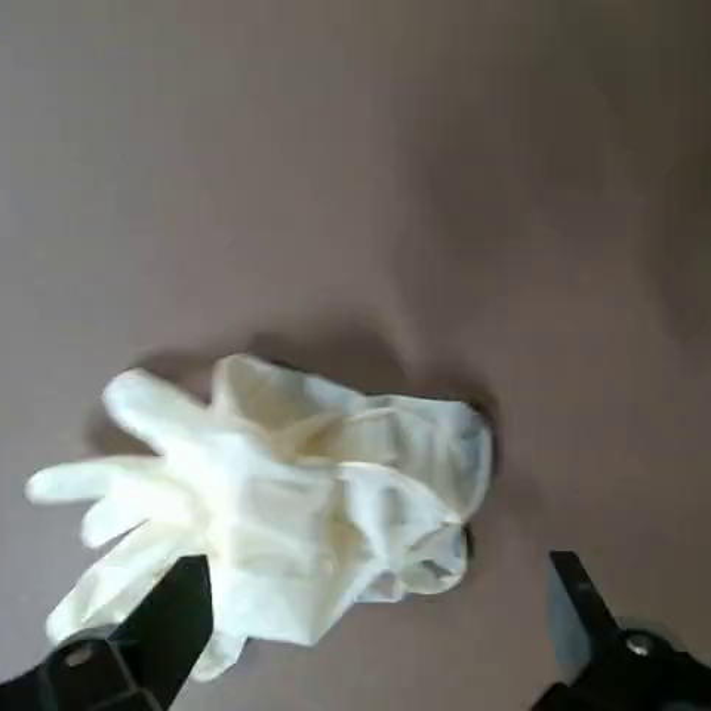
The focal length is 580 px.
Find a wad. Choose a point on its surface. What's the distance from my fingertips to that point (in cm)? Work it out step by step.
Where the fingertips would meet: at (383, 559), depth ~ 15.6 cm
Wad: at (282, 505), depth ~ 19.0 cm
Ahead = object depth - fingertip depth = 19.0 - 15.6 = 3.4 cm
Right of the fingertips ~ -3.6 cm
Down from the fingertips ~ -0.6 cm
Distance = sqrt(ahead**2 + right**2 + down**2) = sqrt(3.4**2 + (-3.6)**2 + (-0.6)**2) = 5.0 cm
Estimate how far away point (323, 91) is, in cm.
19.9
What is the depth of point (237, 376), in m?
0.210
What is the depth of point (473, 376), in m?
0.218
